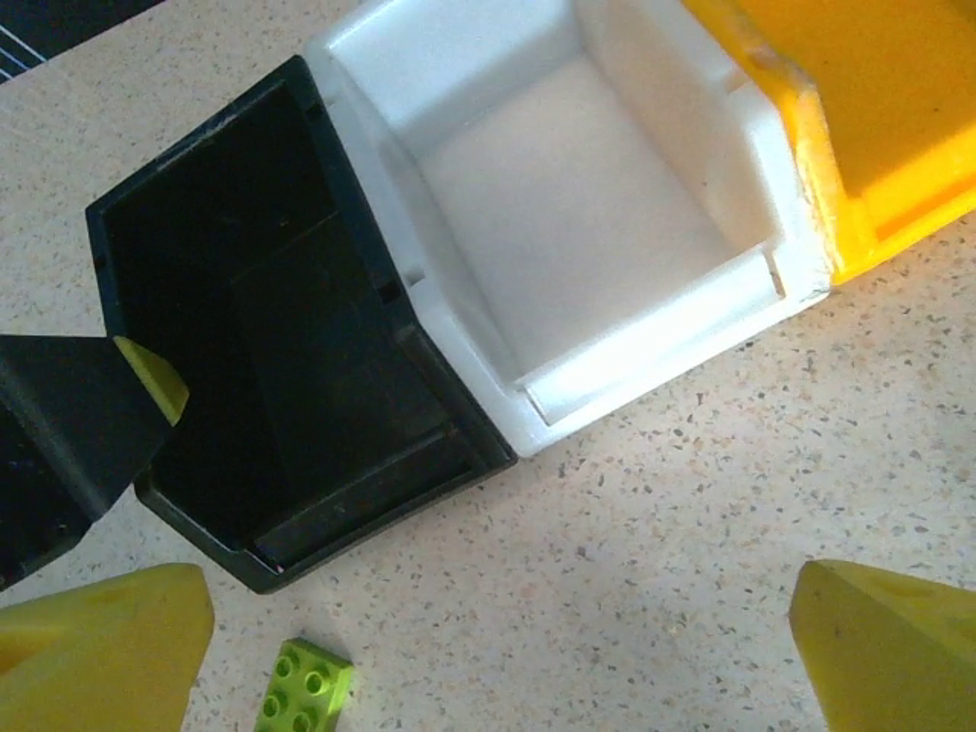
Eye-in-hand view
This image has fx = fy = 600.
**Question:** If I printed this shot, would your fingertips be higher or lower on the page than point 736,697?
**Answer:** In the shot, the fingertips appear higher than point 736,697.

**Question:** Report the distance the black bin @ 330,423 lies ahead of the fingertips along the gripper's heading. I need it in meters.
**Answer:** Around 0.170m to go.

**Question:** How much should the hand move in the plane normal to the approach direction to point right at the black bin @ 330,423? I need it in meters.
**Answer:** Go 0.077m to the left and 0.072m down.

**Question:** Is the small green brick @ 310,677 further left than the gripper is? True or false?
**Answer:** true

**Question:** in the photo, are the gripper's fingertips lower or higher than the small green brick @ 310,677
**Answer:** In the photo, the gripper's fingertips appear higher than the small green brick @ 310,677.

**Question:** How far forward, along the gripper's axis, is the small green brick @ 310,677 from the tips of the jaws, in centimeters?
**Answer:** Around 9.2cm forward.

